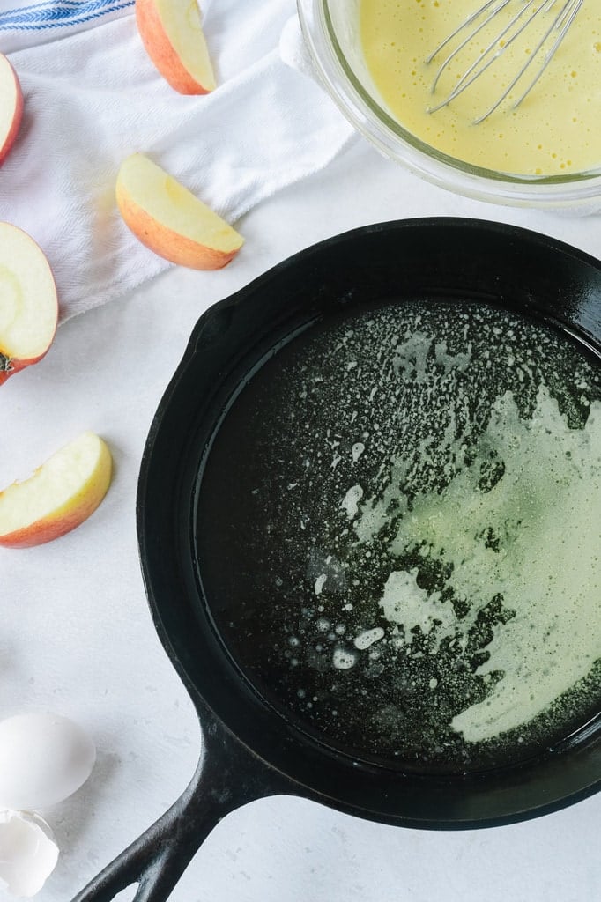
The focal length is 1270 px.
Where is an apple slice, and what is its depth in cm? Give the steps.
Location: (173, 218)
Endpoints: (119, 173), (227, 262)
Span in pixels = √((227 - 119)² + (262 - 173)²) = 140 px
Real span ≈ 6.3 cm
Depth = focal length · real span / span in pixels = 1270 · 6.3 / 140 = 57.1 cm
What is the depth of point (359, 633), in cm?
57.9
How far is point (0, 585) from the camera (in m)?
0.595
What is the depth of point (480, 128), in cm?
53.0
